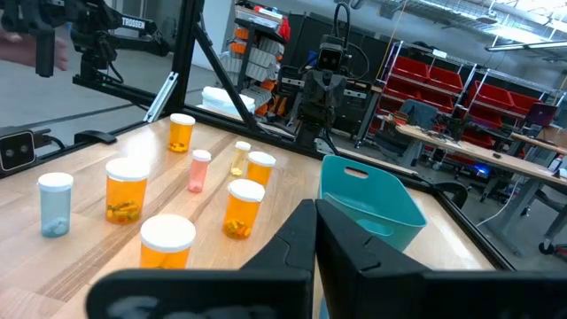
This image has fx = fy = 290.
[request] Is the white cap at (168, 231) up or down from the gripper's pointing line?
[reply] down
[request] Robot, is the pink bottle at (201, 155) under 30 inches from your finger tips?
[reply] yes
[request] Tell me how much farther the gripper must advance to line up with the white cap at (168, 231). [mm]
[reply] 112 millimeters
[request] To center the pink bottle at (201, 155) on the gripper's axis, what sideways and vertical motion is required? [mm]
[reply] 134 millimeters to the left, 85 millimeters down
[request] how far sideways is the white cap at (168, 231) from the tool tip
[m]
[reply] 0.111 meters to the left
